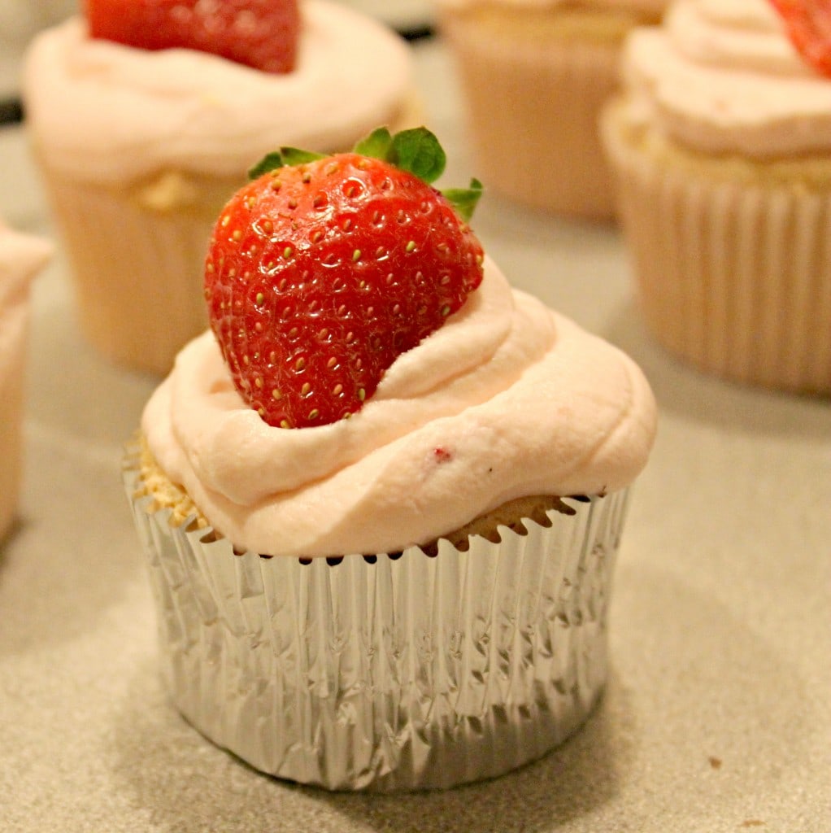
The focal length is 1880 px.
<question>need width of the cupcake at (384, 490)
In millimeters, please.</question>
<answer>Around 70 mm across.</answer>
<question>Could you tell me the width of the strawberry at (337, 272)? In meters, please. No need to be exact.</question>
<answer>I'd say 0.04 m.</answer>
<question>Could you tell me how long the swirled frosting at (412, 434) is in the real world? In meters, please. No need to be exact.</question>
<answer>close to 0.07 m</answer>
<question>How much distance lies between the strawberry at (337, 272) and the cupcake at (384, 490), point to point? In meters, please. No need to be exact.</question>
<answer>Around 0.03 m, point to point.</answer>
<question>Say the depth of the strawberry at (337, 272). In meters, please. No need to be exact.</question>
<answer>Around 0.25 m.</answer>
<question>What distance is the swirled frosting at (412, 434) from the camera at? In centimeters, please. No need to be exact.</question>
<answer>Close to 25 cm.</answer>
